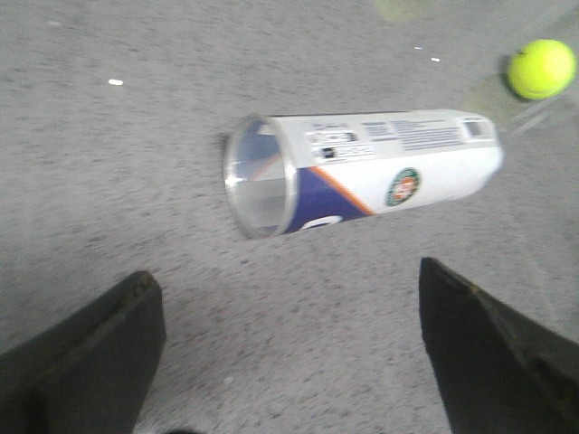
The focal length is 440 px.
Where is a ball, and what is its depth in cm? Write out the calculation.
Position in the image: (541, 70)
Endpoints: (529, 44), (554, 94)
Size in the image = √((554 − 529)² + (94 − 44)²) = 56 px
Real size ≈ 6.3 cm
Distance = focal length × real size ÷ size in the image = 440 × 6.3 ÷ 56 = 49.5 cm
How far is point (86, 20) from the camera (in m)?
0.29
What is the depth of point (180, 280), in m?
0.26
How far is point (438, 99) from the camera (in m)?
0.45
